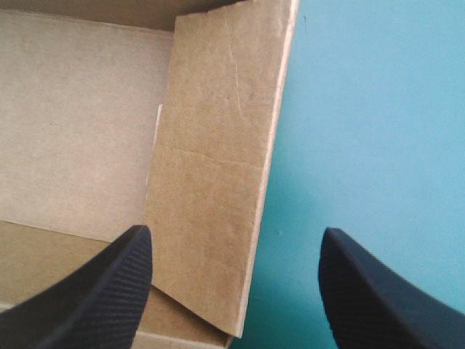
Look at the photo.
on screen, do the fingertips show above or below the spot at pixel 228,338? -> above
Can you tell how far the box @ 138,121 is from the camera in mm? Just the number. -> 293
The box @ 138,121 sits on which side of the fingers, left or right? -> left
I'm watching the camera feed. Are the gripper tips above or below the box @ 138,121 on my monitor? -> below
